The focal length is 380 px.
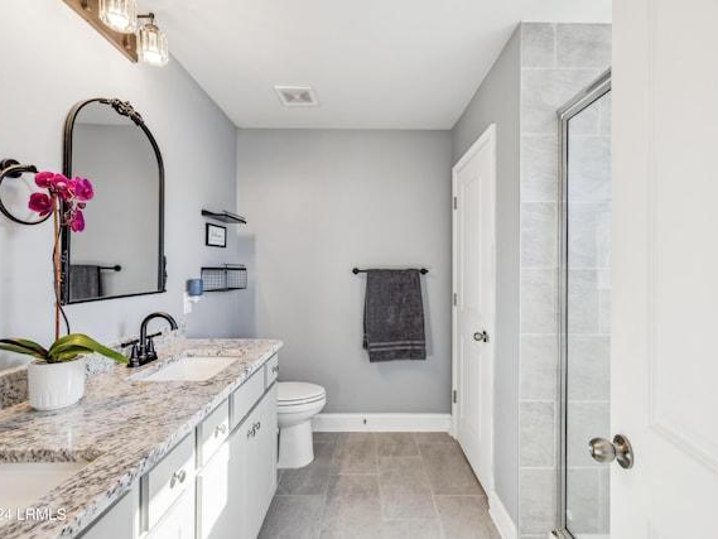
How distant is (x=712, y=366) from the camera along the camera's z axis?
0.53m

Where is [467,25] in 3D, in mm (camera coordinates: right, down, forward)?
(499, -1117, 1719)

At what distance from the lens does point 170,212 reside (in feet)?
6.58

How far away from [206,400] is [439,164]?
2.45m

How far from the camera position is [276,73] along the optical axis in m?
2.17

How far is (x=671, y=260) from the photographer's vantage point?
2.00ft

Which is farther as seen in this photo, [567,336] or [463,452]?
[463,452]

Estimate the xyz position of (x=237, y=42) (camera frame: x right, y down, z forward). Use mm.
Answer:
(-594, -1119, 1880)

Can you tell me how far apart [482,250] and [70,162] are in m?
1.94

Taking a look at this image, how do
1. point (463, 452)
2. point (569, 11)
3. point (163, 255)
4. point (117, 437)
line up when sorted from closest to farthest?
point (117, 437), point (569, 11), point (163, 255), point (463, 452)

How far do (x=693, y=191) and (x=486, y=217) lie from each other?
1.60 m

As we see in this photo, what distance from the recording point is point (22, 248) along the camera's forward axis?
3.85 ft

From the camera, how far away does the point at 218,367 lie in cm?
178

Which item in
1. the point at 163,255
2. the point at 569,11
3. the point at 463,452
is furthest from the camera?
the point at 463,452

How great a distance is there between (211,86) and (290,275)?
139cm

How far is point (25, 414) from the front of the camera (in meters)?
1.05

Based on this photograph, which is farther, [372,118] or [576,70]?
[372,118]

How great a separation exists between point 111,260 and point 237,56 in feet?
4.02

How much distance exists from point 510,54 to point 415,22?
0.49 metres

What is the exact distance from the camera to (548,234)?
168cm

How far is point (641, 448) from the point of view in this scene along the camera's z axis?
2.21 ft

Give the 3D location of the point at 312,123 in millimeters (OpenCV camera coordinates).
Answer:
(-348, -1105, 2863)

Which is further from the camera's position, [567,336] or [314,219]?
[314,219]
